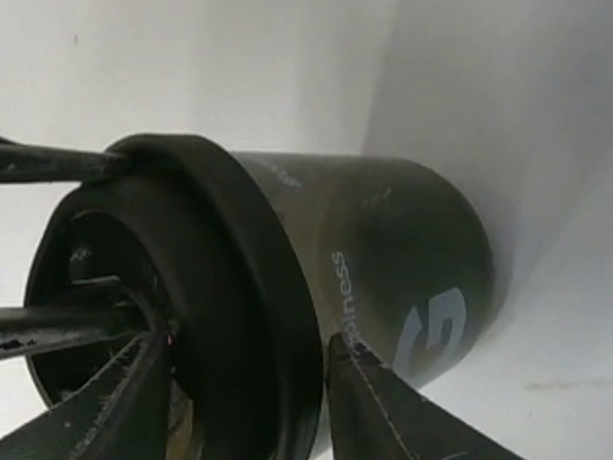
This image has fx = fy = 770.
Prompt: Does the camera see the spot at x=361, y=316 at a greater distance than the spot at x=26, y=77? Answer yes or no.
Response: No

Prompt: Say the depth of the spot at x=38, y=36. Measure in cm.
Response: ~39cm

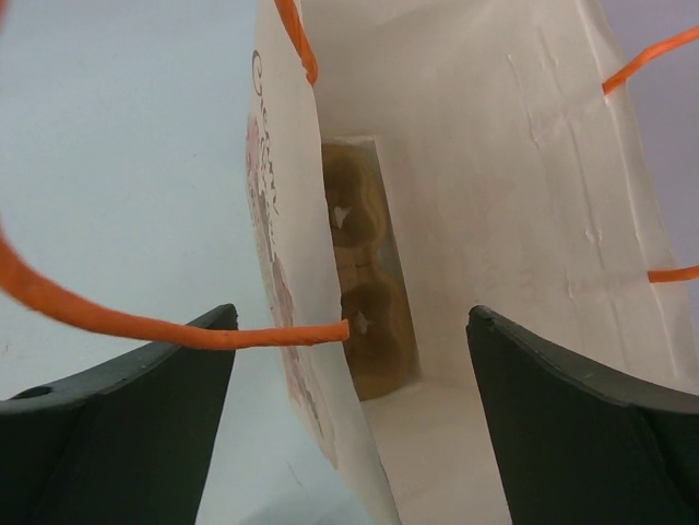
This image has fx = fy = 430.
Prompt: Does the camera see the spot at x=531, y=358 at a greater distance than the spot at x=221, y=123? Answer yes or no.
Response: No

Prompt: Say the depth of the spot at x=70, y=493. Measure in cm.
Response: ~7cm

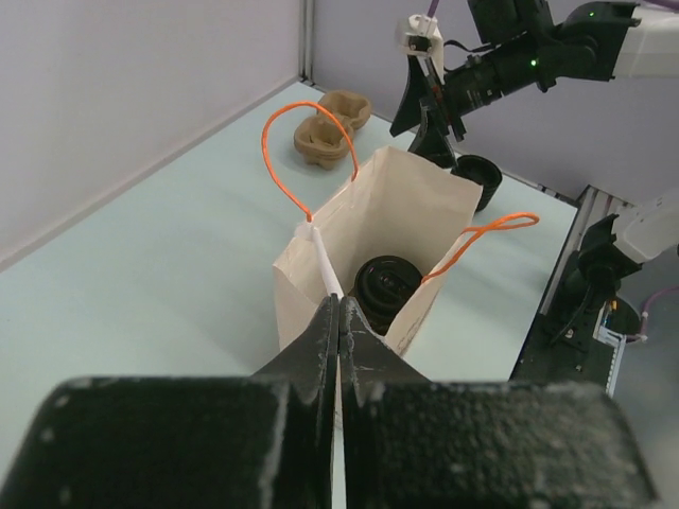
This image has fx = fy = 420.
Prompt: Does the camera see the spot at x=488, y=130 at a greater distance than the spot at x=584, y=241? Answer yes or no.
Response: Yes

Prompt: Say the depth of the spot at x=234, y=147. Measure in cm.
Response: ~83cm

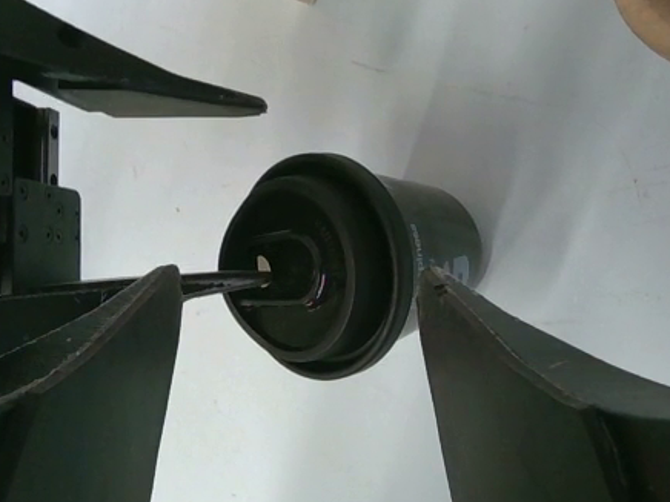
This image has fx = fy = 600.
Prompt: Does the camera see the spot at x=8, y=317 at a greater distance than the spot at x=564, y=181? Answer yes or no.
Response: No

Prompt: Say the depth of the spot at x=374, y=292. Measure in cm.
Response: ~22cm

